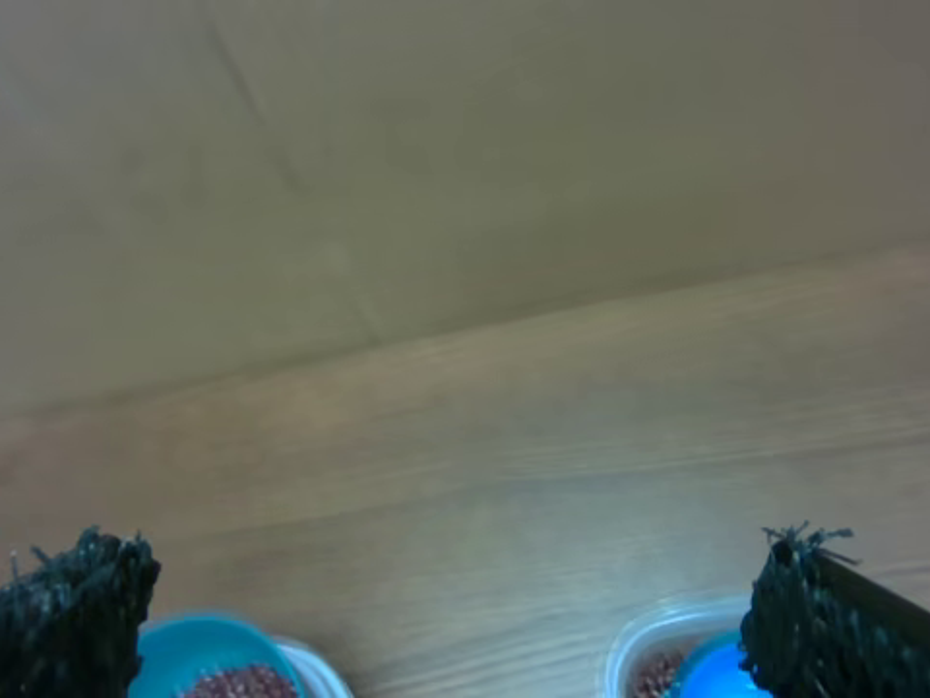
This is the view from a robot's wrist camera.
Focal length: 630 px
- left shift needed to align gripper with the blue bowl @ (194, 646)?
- Yep.
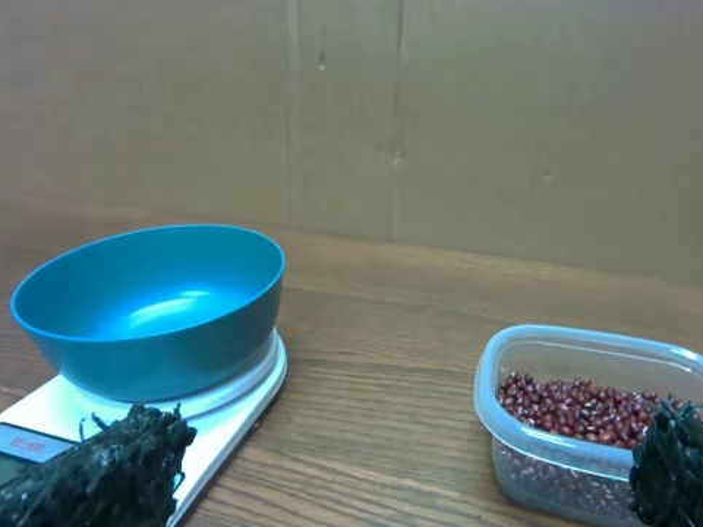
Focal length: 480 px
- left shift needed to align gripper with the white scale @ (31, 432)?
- Yep.
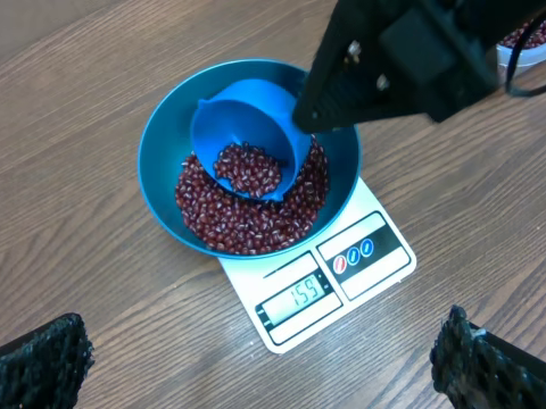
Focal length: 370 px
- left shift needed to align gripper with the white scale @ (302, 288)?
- Nope.
